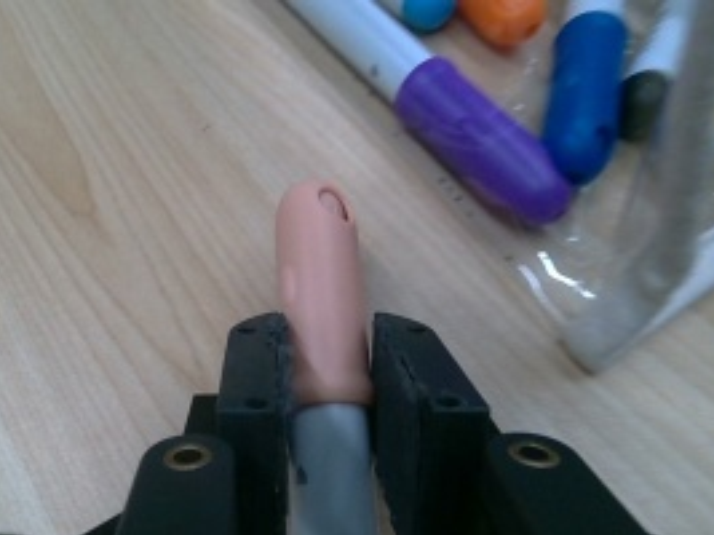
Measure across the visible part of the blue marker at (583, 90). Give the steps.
True size ≈ 1.5 cm
Opposite edges: (551, 87), (617, 94)
Apparent size = √((617 - 551)² + (94 - 87)²) = 66 px
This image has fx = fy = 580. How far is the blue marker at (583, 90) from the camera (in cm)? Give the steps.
Distance = focal length · true size / apparent size = 580 · 1.5 / 66 = 13.2 cm
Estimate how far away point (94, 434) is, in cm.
11.8
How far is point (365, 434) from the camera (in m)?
0.088
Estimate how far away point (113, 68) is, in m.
0.164
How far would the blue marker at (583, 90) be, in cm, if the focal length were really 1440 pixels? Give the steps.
Distance = focal length · true size / apparent size = 1440 · 1.5 / 66 = 32.7 cm
